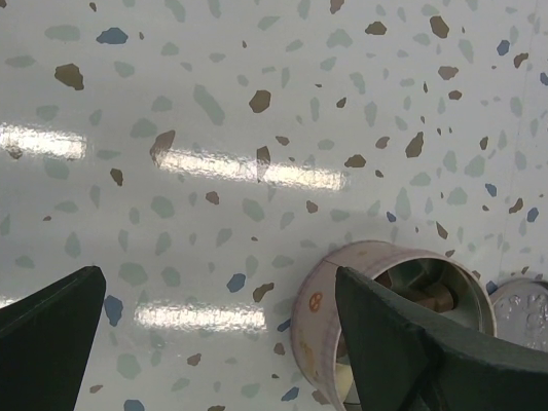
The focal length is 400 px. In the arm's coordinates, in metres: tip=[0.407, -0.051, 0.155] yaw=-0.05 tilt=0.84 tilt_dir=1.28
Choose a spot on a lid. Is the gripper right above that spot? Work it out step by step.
Lid: pixel (526, 304)
Going straight down, the gripper lands at: (175, 236)
Error right in the picture ~ 0.334 m
Error up in the picture ~ -0.074 m
Picture right, in the arm's axes = (cos(yaw), sin(yaw)) = (cos(-0.05), sin(-0.05)) = (0.999, -0.050)
Picture up, in the arm's axes = (-sin(yaw), cos(yaw)) = (0.050, 0.999)
Move = error right * picture right + error up * picture up = 0.334 * (0.999, -0.050) + (-0.074) * (0.050, 0.999) = (0.330, -0.091) m
Target = tip + move = (0.407, -0.051) + (0.330, -0.091) = (0.737, -0.142) m
Distance to move = sqrt(0.330**2 + (-0.091)**2) = 0.342 m
Lined up (within 0.02 m)? 0.342 >= 0.02, so no
